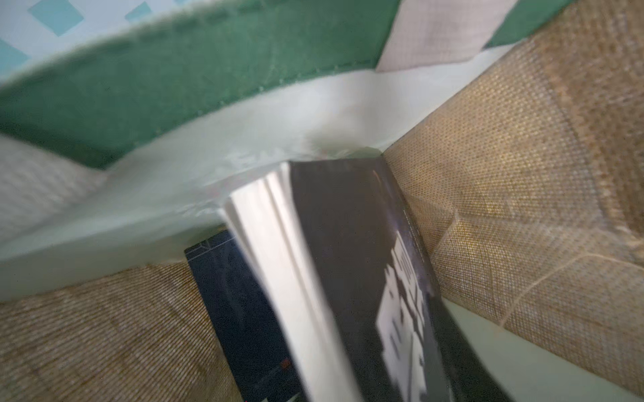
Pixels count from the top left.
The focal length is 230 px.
Tell me how far into the scene the point at (353,77) sits, measured from the camera. Roughly is fine. Answer: approx. 7 centimeters
What's the range from the camera to the point at (325,60)? Roughly is fine. Answer: approx. 6 centimeters
Is the point at (218,81) less than 12 centimeters away from where the picture was taken? Answer: yes
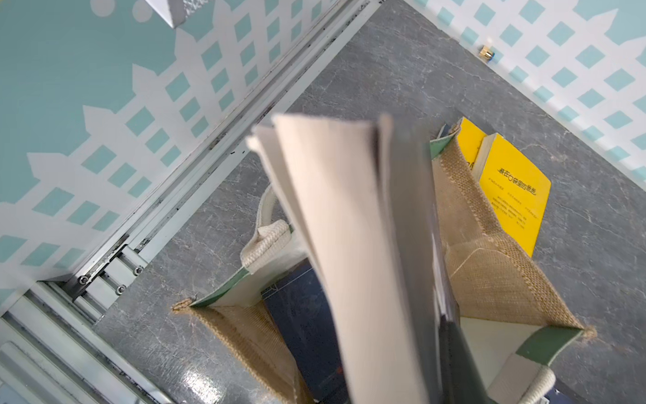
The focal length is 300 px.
Tell me how far into the scene the point at (463,64) sits, measured from the camera. Roughly is fine. Answer: approx. 58 centimeters
What's the range from the camera to the point at (320,55)? Roughly is fine. Answer: approx. 57 centimeters
Is the point at (14,166) less than 20 centimeters away from where the picture was taken? Answer: no
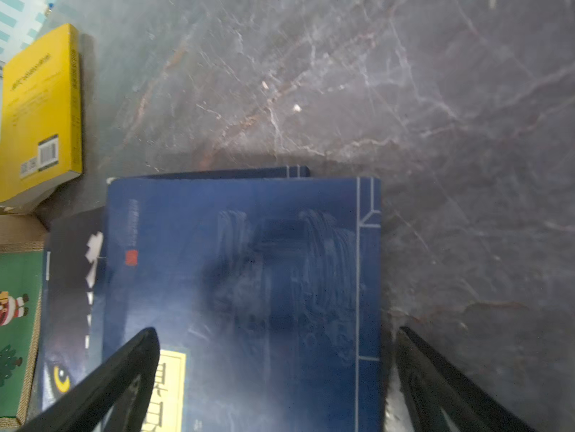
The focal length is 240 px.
Tell me how far into the scene the point at (508,69) sits, measured from the camera. Roughly is fine. Answer: approx. 9 centimeters
What's the range from the camera to the point at (115,344)? Roughly is fine. Answer: approx. 12 centimeters
Is the point at (50,409) less than 10 centimeters away from where the picture was taken? Answer: yes
